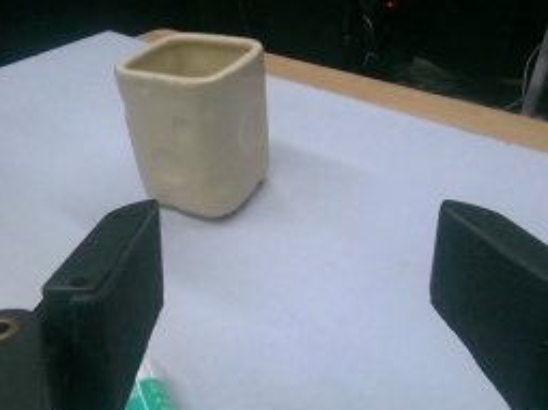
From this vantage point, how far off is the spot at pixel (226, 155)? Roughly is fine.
30cm

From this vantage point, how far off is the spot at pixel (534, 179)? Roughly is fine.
37cm

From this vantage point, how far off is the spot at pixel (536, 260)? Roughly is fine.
8cm

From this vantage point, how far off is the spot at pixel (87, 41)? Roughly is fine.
70cm

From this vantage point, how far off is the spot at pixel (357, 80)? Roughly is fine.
58cm

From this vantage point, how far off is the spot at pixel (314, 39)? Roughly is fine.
180cm

